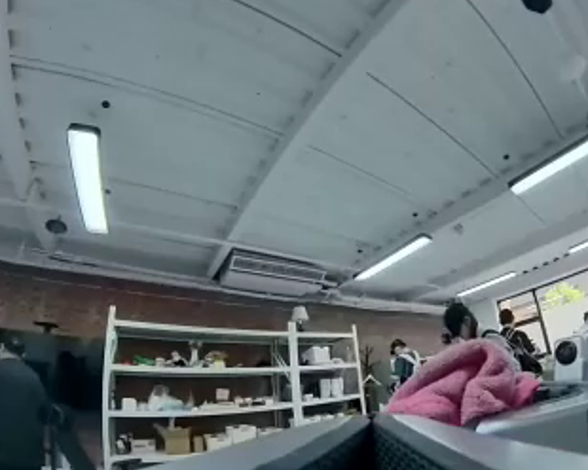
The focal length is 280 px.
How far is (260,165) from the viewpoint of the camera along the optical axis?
266.6 cm

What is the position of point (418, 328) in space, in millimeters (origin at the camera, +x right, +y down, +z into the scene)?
(2663, 2034, 5570)

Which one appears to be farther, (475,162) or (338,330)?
(338,330)

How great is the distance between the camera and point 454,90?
1.848 metres

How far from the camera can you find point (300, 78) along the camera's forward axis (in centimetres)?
191.2

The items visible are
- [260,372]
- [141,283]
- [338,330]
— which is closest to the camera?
[260,372]

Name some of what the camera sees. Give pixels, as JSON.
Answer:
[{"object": "cloth", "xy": [463, 379]}]

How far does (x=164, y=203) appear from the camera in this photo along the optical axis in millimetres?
3105

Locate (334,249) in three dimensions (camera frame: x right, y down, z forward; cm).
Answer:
(56.9, 19.5, 404.7)

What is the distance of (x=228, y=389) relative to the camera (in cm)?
353.0

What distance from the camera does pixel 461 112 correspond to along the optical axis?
6.564ft

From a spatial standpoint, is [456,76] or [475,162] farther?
[475,162]

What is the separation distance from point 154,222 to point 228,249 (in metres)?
0.921

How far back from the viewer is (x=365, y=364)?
4.313 m

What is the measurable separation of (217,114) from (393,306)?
15.071ft

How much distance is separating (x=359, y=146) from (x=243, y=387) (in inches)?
130.77

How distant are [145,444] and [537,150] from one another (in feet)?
16.900

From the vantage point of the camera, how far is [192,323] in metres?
3.897
